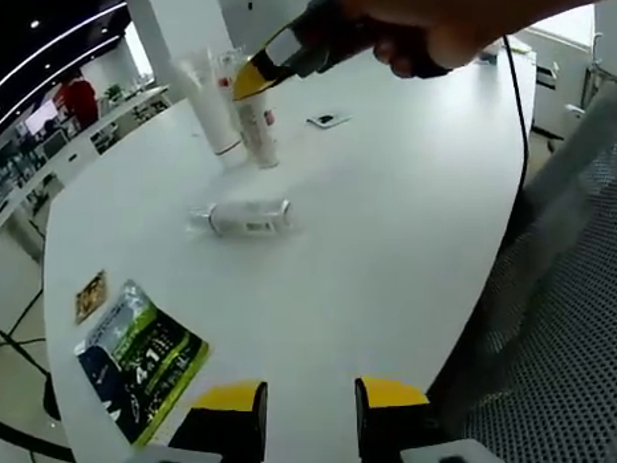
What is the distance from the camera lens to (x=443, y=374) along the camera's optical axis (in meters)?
0.149

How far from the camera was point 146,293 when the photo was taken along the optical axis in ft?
0.833

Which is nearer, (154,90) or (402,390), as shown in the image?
(402,390)

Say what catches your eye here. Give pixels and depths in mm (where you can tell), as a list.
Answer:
- mesh chair (613, 316)
- green leaflet (139, 361): 195 mm

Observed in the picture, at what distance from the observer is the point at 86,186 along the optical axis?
1.987 ft

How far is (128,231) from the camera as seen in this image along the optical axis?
1.161ft

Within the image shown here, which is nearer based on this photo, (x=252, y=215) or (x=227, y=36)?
(x=252, y=215)

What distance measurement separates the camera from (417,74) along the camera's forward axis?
0.189m

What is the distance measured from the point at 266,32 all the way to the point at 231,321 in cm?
348.1

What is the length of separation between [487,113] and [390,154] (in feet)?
0.813

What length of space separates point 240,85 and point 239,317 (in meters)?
0.201

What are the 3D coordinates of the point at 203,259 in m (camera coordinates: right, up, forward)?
(-0.107, -0.027, 0.270)

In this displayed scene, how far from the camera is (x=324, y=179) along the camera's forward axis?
0.320 m

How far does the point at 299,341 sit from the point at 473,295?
13.4 cm

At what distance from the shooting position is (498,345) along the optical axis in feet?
0.501

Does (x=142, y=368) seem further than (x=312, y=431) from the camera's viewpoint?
Yes

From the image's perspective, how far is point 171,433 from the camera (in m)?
0.148

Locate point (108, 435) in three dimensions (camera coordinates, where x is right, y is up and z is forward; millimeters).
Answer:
(-175, -171, 145)
